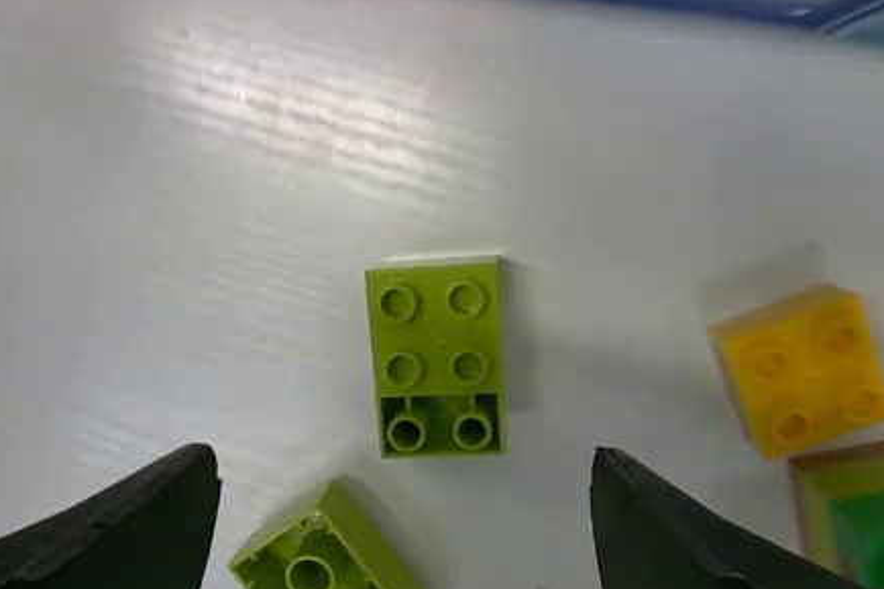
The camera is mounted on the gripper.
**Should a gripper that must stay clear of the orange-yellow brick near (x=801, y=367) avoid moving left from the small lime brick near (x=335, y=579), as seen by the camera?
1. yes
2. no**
2

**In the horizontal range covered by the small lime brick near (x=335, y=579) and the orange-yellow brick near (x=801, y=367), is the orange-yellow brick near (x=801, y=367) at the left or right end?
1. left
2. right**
2

